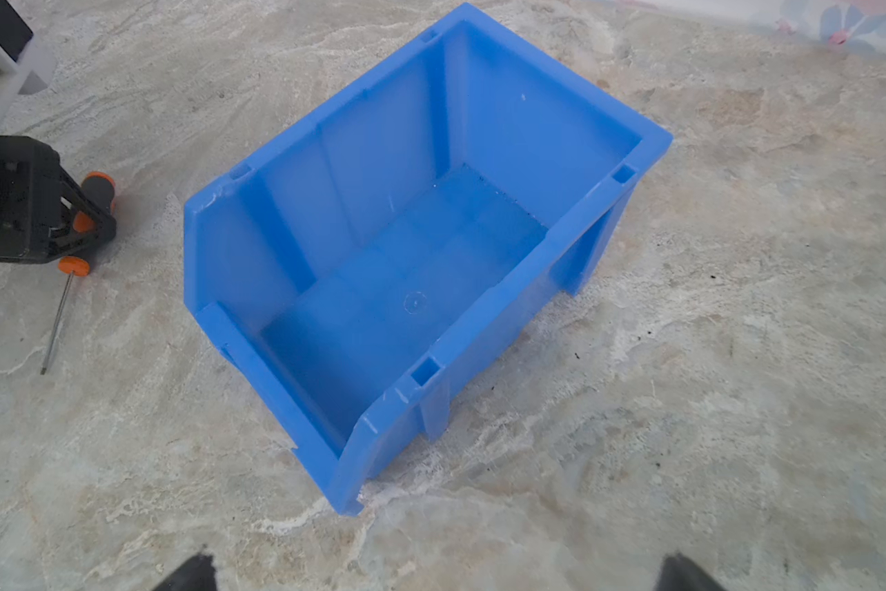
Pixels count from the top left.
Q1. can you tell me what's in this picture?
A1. there's an open, empty blue plastic bin on a stone-look grey surface, with a black and orange handled screwdriver near a black mechanical part at the left.

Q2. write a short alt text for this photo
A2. an empty blue plastic bin sits on a mottled grey surface.

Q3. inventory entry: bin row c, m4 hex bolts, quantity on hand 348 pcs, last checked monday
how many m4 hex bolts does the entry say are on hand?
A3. 348 pcs

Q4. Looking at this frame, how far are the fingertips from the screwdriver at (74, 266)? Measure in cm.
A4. 38

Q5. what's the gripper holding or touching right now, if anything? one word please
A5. nothing

